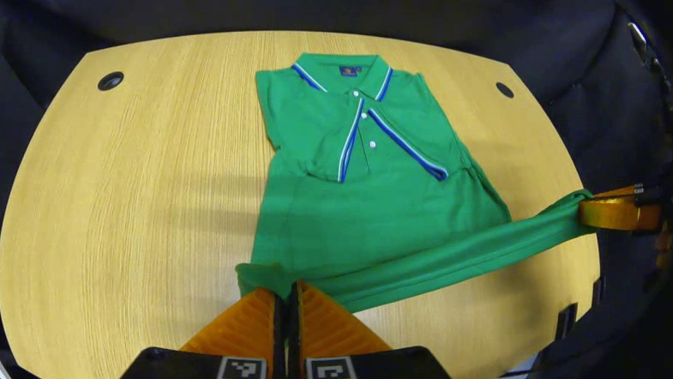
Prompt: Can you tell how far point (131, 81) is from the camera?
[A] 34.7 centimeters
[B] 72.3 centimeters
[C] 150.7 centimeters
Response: A

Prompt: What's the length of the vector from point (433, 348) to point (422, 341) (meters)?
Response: 0.020 meters.

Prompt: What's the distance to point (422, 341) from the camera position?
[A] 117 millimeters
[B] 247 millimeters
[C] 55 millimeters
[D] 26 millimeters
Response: B

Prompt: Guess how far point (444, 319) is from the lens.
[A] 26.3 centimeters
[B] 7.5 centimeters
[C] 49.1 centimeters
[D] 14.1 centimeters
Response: A

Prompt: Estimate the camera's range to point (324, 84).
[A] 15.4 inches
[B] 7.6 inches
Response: A

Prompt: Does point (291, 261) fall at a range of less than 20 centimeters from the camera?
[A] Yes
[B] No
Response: B

